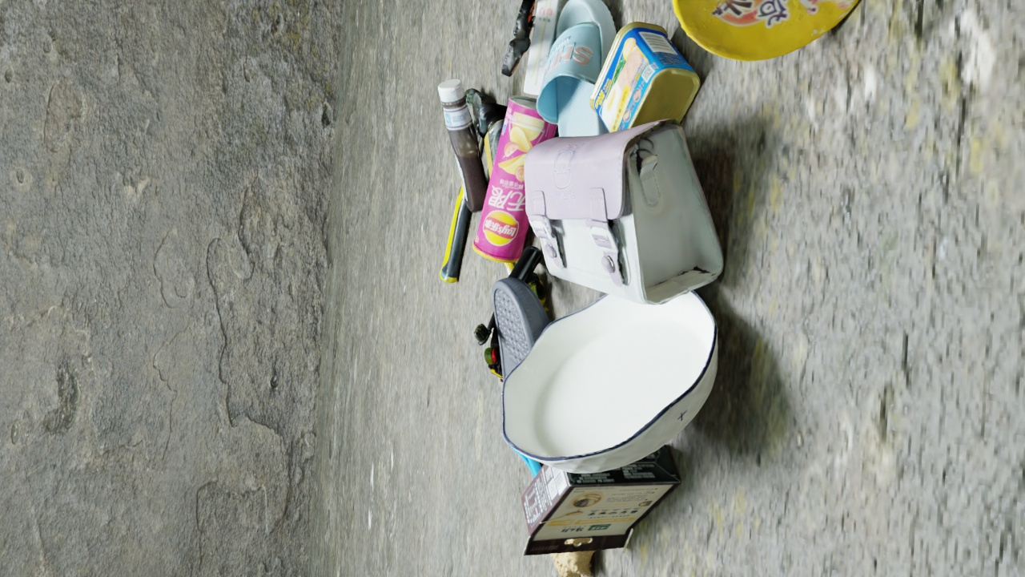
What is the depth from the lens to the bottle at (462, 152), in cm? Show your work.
Edge pixels: (447, 80), (481, 210)
Actual size parallel to the image plane ≈ 20.0 cm
Apparent size = sqrt((481 - 447)^2 + (210 - 80)^2) = 134 px
Focal length ≈ 730 px
Distance = focal length * actual size / apparent size = 730 * 20.0 / 134 = 109.0 cm
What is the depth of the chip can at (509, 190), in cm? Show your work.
Edge pixels: (534, 99), (491, 260)
Actual size parallel to the image plane ≈ 22.0 cm
Apparent size = sqrt((534 - 491)^2 + (260 - 99)^2) = 167 px
Distance = focal length * actual size / apparent size = 730 * 22.0 / 167 = 96.2 cm
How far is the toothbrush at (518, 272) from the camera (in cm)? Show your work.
Edge pixels: (536, 247), (478, 343)
Actual size parallel to the image plane ≈ 13.4 cm
Apparent size = sqrt((536 - 478)^2 + (343 - 247)^2) = 112 px
Distance = focal length * actual size / apparent size = 730 * 13.4 / 112 = 87.3 cm
